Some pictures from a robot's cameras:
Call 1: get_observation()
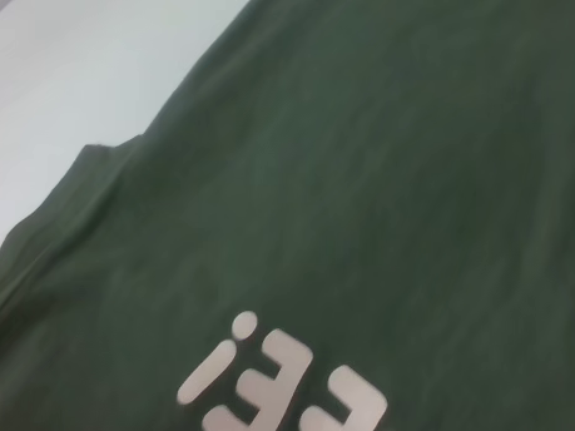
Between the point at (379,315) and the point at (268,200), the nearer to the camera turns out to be the point at (379,315).
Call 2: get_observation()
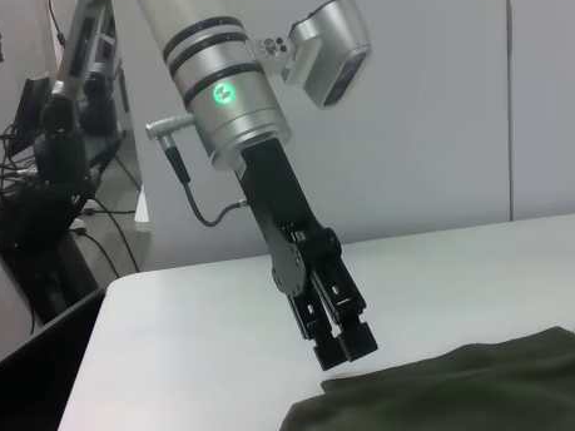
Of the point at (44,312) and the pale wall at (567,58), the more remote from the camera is the point at (44,312).
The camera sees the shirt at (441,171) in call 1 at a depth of 0.36 metres.
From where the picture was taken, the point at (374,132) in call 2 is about 0.81 metres away.
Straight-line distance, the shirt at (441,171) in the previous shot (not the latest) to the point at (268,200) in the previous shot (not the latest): 0.10 metres.
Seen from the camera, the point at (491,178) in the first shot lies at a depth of 0.35 metres.
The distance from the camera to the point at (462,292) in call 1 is 0.31 metres.
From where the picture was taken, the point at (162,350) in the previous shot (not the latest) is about 0.38 metres away.
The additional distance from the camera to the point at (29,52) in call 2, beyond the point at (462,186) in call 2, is 1.41 metres.
